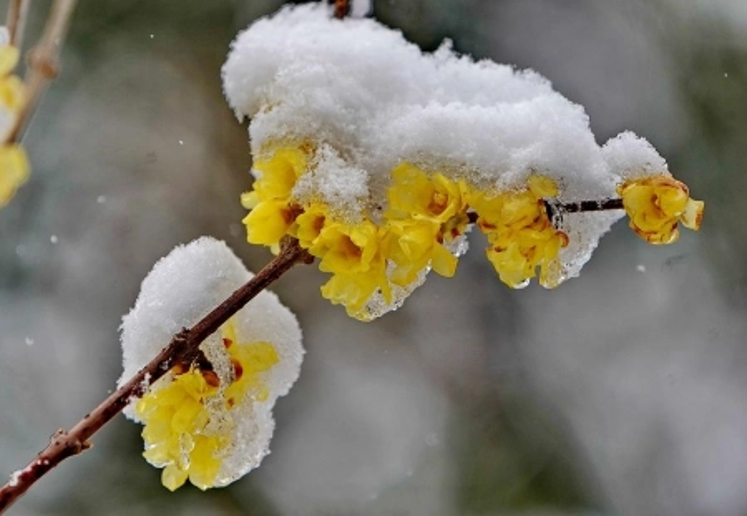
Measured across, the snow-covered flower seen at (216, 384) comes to 4.6 cm.
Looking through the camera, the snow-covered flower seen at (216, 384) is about 30.4 cm away.
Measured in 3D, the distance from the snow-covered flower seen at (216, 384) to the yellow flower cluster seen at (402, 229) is 6.3 cm.
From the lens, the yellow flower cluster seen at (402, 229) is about 28.2 cm away.
